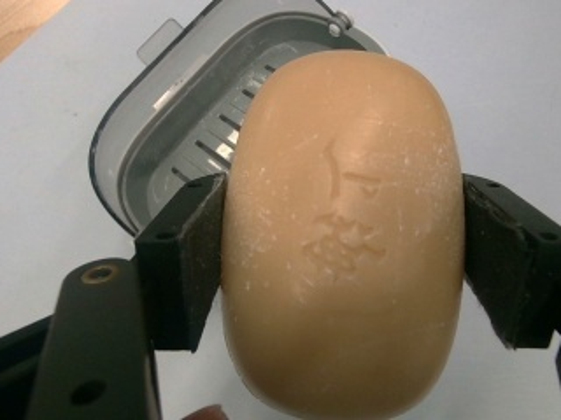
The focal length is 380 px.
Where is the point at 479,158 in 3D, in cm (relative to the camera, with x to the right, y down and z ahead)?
(10.6, -2.7, 19.2)

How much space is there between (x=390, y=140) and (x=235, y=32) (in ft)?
0.402

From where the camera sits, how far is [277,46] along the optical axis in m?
0.183

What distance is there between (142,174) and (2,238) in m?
0.094

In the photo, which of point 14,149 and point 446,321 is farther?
point 14,149

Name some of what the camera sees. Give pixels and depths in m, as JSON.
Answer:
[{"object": "tan oval soap bar", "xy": [342, 237], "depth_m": 0.073}, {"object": "grey soap dish", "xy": [151, 139], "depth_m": 0.171}]

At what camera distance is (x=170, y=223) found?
7.8 cm

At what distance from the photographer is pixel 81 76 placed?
22.1cm

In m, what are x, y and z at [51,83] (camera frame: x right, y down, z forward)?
(-0.126, -0.070, 0.222)

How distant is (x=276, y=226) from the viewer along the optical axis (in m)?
0.077

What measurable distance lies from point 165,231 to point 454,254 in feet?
0.200

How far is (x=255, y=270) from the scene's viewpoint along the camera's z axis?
0.256 feet

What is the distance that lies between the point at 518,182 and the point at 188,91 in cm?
17.0

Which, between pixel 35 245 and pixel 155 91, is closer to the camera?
pixel 155 91

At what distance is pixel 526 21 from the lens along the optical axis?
0.672 feet

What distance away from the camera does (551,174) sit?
0.187m

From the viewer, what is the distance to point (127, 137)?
167mm

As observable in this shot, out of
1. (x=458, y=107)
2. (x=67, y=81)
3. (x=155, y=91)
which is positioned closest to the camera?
(x=155, y=91)
